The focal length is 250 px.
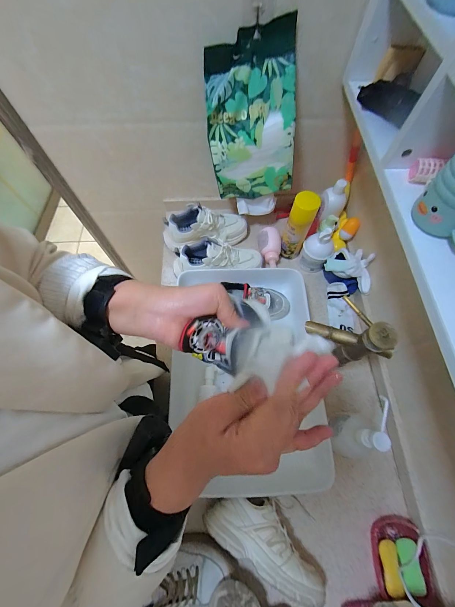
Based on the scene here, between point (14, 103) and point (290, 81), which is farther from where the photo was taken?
point (14, 103)

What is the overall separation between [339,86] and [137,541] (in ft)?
2.663

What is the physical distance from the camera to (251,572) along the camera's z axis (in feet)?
1.730

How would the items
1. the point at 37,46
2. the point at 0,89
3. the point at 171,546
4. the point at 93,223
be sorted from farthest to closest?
the point at 93,223 → the point at 0,89 → the point at 37,46 → the point at 171,546

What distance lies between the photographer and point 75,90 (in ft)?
1.850

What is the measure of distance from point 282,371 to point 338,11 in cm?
64.8

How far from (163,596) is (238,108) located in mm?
956

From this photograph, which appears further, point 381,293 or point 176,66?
point 381,293

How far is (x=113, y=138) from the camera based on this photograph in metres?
0.654

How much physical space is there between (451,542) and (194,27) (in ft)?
2.738

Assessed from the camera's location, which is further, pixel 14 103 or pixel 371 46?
pixel 14 103

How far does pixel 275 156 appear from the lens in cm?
60.5

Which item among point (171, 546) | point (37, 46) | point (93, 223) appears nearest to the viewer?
point (171, 546)

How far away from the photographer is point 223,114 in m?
0.548

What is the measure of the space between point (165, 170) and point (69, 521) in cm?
80.1

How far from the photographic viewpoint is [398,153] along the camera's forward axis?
397 millimetres

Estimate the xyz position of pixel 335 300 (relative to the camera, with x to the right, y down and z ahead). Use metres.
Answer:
(0.305, -0.011, 0.710)

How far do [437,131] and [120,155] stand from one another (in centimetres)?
71.4

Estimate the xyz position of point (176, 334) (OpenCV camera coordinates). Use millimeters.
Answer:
(-54, 32, 263)

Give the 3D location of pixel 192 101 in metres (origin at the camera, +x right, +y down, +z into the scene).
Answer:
(-0.082, -0.478, 0.584)

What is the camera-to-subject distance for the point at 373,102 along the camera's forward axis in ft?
1.542

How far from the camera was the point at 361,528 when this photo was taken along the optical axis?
53.0 centimetres

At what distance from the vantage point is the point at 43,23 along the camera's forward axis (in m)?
0.459
